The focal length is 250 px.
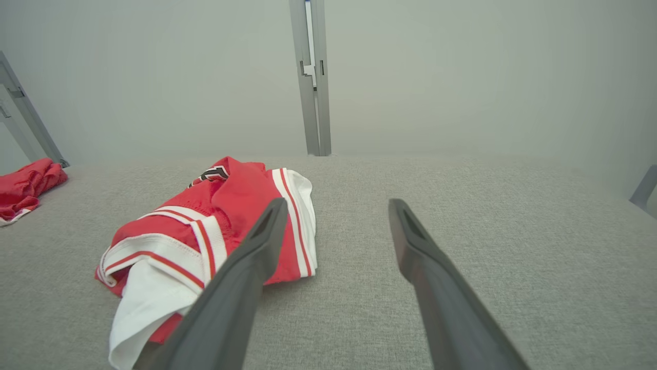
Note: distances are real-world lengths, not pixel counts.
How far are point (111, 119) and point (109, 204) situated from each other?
0.654 m

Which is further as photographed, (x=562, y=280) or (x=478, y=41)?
(x=478, y=41)

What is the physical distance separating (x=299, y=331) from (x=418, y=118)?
640 millimetres

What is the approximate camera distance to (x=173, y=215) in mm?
218

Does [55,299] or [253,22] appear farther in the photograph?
[253,22]

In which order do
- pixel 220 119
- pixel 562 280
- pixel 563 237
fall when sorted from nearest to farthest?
pixel 562 280 → pixel 563 237 → pixel 220 119

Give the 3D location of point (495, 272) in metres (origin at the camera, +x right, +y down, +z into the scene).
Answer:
(0.149, 0.079, 0.224)

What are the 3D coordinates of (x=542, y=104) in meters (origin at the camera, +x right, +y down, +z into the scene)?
(0.552, -0.207, 0.636)

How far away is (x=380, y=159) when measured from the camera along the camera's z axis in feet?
1.456

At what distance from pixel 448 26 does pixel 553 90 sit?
31.4 cm

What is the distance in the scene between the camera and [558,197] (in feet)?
1.052

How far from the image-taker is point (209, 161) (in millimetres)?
473

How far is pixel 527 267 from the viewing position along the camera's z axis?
226mm

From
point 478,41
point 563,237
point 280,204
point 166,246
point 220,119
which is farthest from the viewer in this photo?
point 220,119

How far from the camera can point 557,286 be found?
20.9 cm

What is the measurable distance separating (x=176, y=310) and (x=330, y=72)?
0.630 metres

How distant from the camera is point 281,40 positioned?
2.084 feet

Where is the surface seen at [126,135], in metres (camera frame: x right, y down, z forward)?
(-0.679, -0.163, 0.833)

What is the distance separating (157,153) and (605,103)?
131.3 centimetres

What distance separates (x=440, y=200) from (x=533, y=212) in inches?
4.05

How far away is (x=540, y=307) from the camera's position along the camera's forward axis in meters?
0.194

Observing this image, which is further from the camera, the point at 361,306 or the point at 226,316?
the point at 361,306

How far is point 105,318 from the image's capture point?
20.7cm
